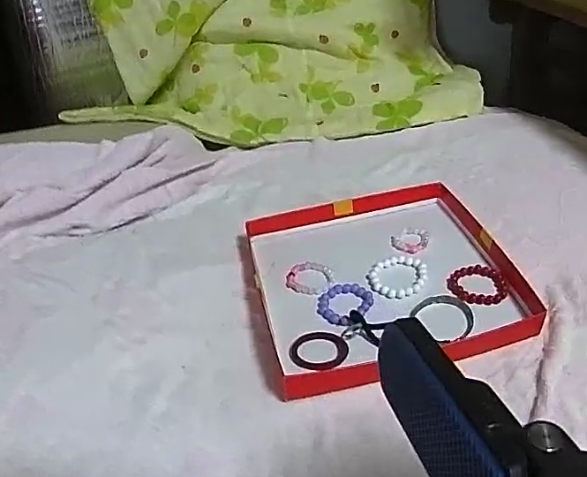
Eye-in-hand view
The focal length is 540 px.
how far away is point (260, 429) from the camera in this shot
45.1 cm

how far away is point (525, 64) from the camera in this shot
129.7 cm

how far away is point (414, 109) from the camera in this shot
95.9 cm

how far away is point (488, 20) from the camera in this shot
126.2 cm

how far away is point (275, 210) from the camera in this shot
75.0 cm

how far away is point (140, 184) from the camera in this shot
79.5 cm

